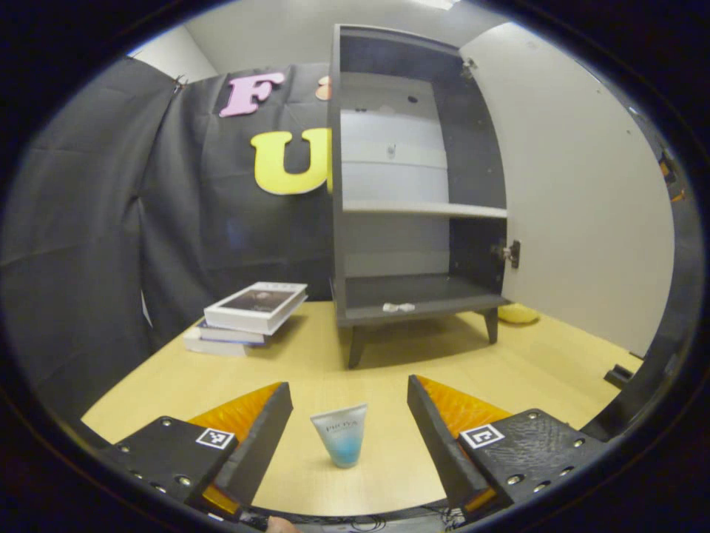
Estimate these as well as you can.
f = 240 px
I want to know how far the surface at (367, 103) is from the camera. 59.8cm
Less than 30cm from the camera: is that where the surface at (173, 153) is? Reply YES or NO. NO
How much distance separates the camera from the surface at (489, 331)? 48.1cm
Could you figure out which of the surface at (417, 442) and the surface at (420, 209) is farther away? The surface at (420, 209)
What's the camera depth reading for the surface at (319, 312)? 75.2cm
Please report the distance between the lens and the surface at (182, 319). 79.1cm
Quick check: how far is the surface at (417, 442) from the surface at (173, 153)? 131.2cm
